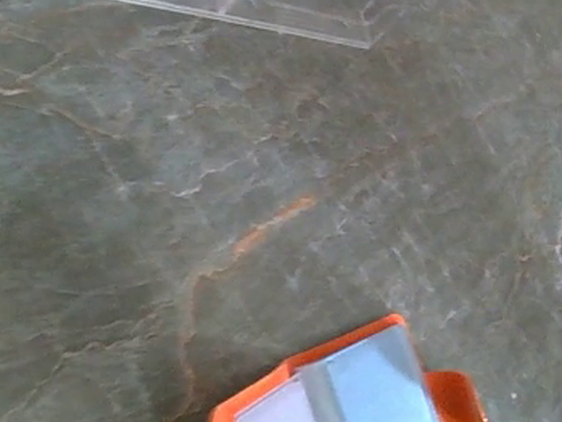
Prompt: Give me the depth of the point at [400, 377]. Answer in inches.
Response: 10.2 in

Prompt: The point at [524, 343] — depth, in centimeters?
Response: 34.4 cm

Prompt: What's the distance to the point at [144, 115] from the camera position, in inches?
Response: 9.6 in

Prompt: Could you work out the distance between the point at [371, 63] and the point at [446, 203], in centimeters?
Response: 8.6 cm

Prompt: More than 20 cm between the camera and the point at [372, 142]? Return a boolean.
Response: true

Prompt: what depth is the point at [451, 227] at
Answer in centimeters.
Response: 33.7 cm

